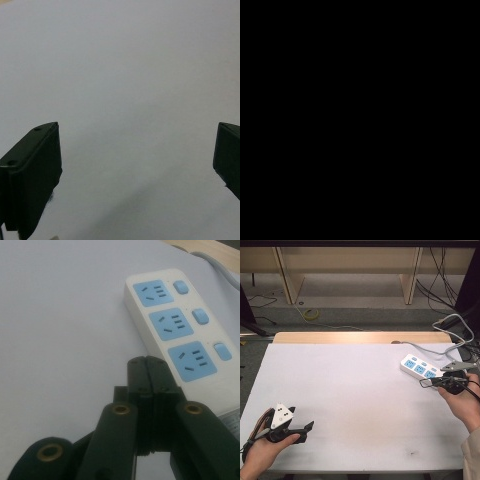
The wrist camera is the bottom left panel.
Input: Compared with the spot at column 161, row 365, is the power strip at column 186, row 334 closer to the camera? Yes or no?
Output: No
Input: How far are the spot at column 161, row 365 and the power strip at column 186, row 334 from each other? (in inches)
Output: Roughly 4.1 inches
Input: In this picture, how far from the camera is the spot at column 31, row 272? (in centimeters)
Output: Roughly 26.5 centimeters
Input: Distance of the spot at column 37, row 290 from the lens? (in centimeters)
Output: Roughly 25.2 centimeters
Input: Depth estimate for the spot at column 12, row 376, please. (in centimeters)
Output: Roughly 19.8 centimeters
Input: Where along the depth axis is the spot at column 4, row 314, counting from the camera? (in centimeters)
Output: Roughly 23.1 centimeters
